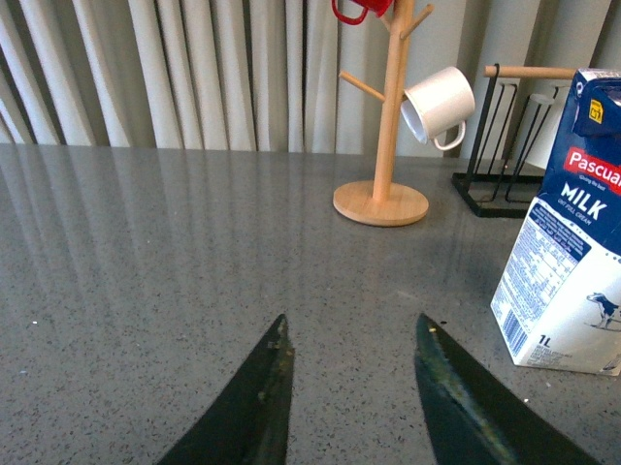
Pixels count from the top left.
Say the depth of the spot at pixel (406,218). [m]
Roughly 0.480 m.
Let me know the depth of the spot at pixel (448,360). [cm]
The spot at pixel (448,360) sits about 7.8 cm away.
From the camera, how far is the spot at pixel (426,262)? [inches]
Around 16.4 in.
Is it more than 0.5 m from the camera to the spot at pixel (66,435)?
no
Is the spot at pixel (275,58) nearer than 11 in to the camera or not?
no
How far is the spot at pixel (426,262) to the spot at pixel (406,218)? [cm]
Just about 8.1 cm.
